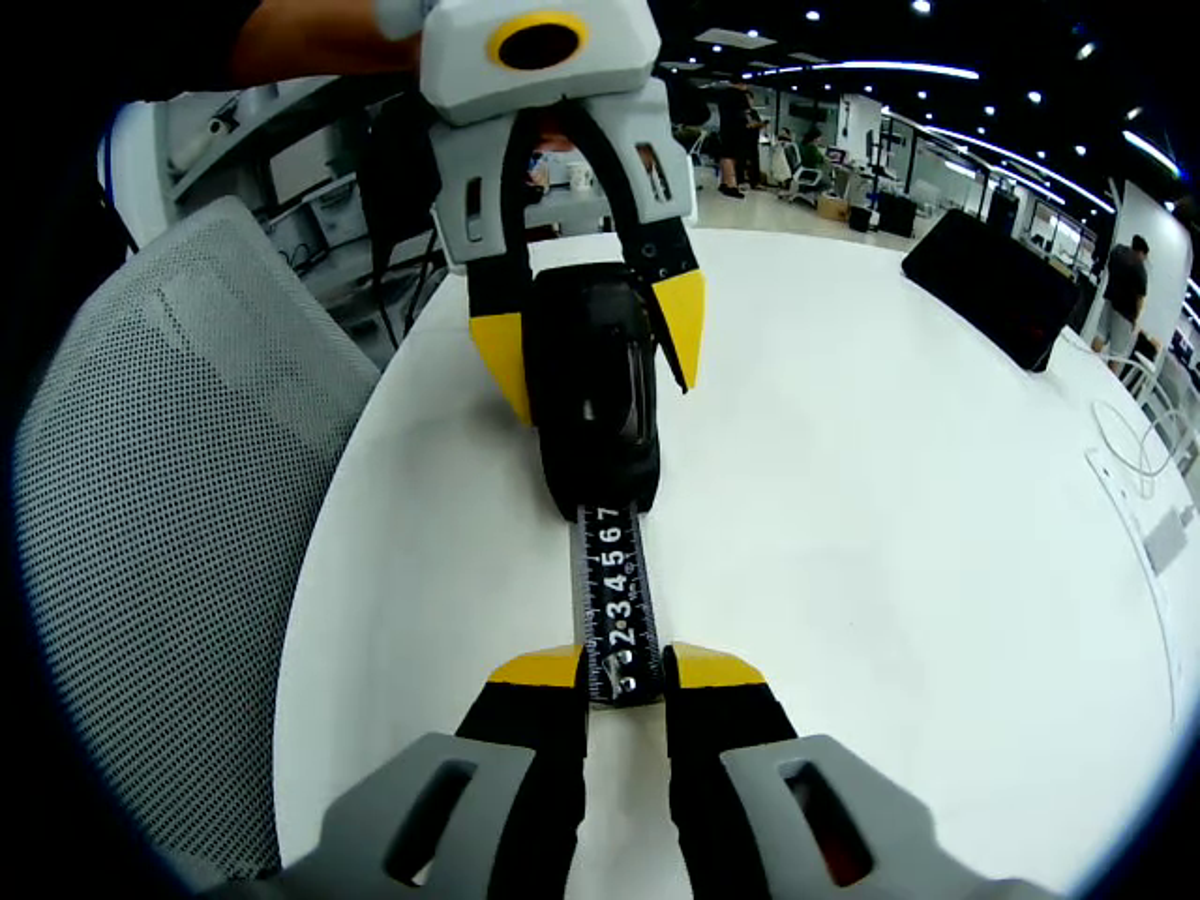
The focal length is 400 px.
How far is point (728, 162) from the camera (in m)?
3.457
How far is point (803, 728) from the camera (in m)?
0.101
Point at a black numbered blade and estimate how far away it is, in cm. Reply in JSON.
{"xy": [619, 614], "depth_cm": 12.5}
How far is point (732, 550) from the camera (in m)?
0.151
